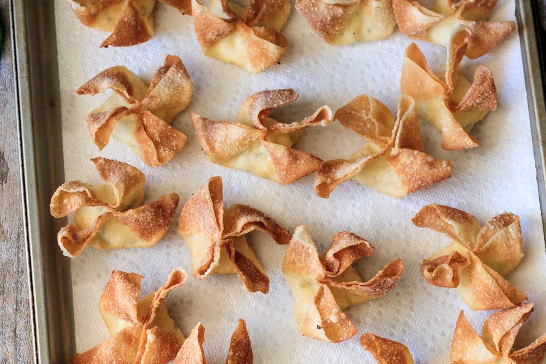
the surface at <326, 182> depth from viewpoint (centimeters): 76.4
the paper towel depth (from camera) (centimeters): 76.2
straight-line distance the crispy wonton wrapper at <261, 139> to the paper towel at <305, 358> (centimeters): 12.5
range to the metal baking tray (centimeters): 76.3
